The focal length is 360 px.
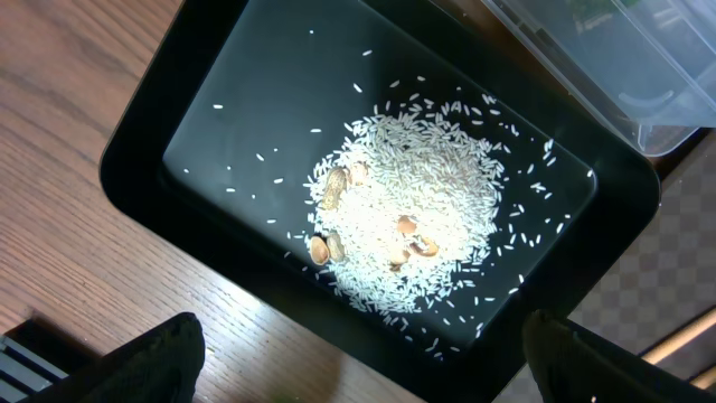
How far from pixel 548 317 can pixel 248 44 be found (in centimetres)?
21.7

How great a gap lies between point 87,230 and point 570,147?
329 millimetres

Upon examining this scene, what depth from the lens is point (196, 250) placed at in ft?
0.701

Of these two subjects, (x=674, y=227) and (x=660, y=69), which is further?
(x=674, y=227)

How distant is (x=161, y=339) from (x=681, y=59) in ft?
0.974

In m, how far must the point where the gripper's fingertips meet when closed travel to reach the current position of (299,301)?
0.144

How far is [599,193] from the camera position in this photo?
0.762 feet

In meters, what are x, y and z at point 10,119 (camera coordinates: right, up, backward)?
(-0.233, 0.055, -0.240)

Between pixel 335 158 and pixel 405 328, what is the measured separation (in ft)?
0.423

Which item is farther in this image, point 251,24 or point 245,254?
point 245,254

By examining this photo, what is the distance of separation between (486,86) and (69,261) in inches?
12.16

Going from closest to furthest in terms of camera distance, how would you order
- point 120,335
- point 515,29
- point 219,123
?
point 515,29 < point 219,123 < point 120,335

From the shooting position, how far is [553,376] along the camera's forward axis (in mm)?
84

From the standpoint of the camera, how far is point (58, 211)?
0.823 ft

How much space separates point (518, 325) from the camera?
23.9cm

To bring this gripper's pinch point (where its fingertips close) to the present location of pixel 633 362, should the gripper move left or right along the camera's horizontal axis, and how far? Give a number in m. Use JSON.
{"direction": "right", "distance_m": 0.050}

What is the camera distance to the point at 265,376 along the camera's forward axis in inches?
10.74

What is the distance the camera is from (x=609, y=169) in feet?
0.722

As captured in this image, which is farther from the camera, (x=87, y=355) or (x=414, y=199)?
(x=87, y=355)

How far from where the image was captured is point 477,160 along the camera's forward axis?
0.231 metres

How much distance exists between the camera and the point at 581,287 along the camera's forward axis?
21.2 centimetres

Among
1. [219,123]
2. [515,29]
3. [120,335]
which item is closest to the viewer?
[515,29]

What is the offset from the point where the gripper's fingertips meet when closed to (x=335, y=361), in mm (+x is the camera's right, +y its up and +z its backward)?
(-18, -83, -173)

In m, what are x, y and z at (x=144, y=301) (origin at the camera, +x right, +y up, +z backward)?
(-0.157, -0.072, -0.263)

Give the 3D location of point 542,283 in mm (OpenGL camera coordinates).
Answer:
(121, -54, -240)

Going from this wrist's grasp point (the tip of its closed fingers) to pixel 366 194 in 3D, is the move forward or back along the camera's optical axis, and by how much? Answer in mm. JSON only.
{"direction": "forward", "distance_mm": 141}

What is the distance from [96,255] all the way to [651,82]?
382 millimetres
